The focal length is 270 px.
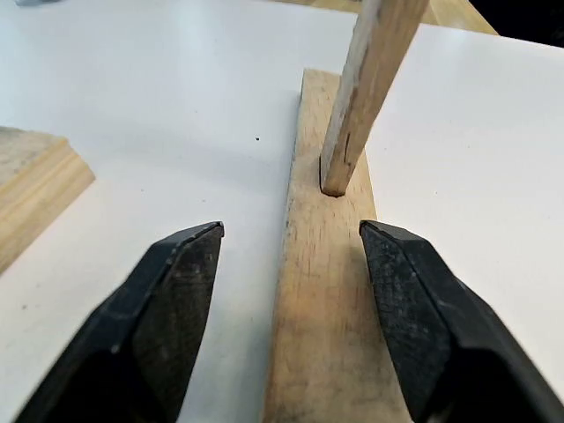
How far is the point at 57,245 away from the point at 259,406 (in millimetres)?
106

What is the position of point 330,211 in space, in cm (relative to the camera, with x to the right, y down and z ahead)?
(1.8, -0.4, 11.3)

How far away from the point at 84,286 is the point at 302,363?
3.57 inches

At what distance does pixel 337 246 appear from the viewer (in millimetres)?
102

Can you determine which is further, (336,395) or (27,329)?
(27,329)

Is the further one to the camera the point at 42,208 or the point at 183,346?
the point at 42,208

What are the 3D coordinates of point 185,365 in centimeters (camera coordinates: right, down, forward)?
(-2.6, 3.7, 6.8)

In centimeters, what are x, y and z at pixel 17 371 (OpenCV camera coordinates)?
(-9.0, 5.1, 8.7)

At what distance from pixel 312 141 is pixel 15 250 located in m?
0.145

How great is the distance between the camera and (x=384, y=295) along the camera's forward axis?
7.8 centimetres

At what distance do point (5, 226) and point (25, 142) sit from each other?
0.144 feet

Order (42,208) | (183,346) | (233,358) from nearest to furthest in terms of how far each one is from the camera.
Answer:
(183,346) → (233,358) → (42,208)

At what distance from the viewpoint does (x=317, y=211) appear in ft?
0.368

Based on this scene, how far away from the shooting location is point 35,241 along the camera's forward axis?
117 mm

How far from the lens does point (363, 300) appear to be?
3.52 inches

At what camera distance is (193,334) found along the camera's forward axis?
0.239 feet

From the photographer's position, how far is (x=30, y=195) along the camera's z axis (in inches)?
4.61

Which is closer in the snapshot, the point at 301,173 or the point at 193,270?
the point at 193,270

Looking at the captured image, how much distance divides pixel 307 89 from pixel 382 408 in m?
0.178

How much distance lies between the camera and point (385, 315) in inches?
3.03

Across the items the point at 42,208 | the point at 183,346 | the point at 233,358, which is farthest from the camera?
the point at 42,208

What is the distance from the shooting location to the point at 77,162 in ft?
0.441

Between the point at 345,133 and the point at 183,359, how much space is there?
3.42 inches
